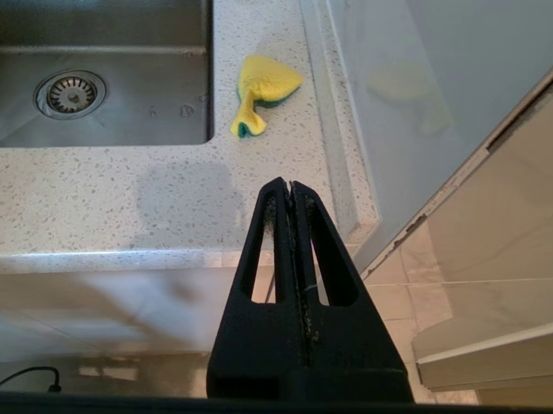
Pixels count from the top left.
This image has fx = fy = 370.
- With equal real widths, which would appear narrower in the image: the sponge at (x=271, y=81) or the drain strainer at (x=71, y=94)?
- The drain strainer.
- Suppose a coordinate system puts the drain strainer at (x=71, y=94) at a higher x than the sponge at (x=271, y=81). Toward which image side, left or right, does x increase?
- Left.
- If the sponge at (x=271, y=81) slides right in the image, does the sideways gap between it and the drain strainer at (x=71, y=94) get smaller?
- No.
